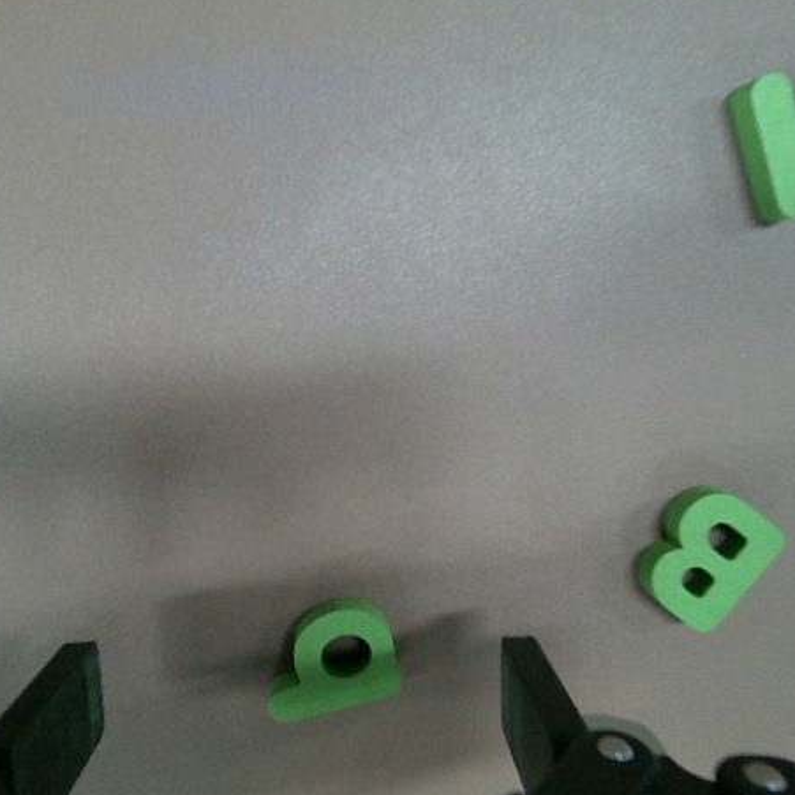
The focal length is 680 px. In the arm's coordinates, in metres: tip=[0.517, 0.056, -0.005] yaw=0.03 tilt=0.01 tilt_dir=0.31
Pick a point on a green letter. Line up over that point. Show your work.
Green letter: at (341, 661)
Spot straight below the gripper: (302, 651)
Gap right in the picture ≈ 0.009 m
Gap up in the picture ≈ -0.003 m
Picture right, in the arm's axes = (cos(yaw), sin(yaw)) = (cos(0.03), sin(0.03)) = (1.000, 0.030)
Picture up, in the arm's axes = (-sin(yaw), cos(yaw)) = (-0.030, 1.000)
Move = gap right × picture right + gap up × picture up = 0.009 × (1.000, 0.030) + (-0.003) × (-0.030, 1.000) = (0.009, -0.003) m
Target = tip + move = (0.517, 0.056) + (0.009, -0.003) = (0.526, 0.053) m
Length of the move = √(0.009² + (-0.003)²) = 0.009 m
Already lined up (within 0.02 m)? 0.009 < 0.02, so yes
